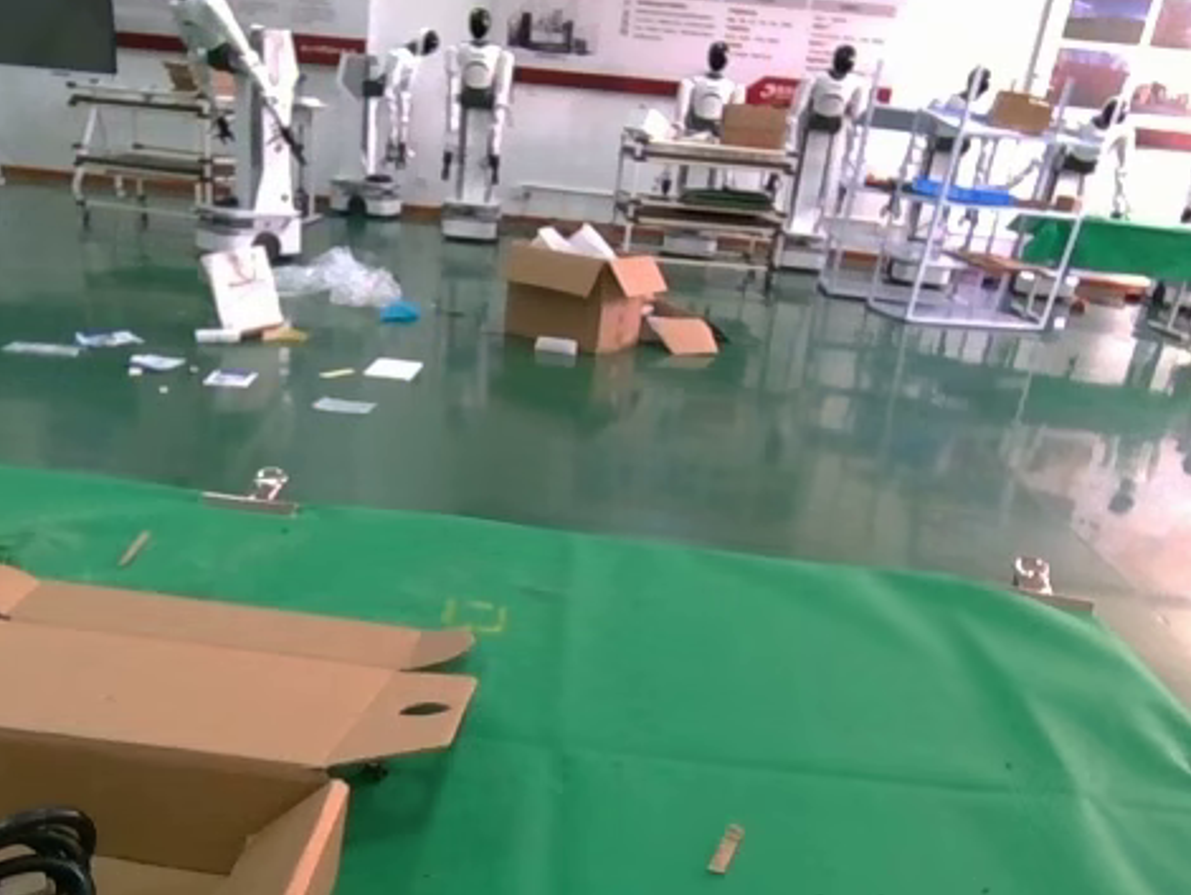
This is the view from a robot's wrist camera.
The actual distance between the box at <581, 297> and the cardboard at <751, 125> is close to 2135 millimetres.
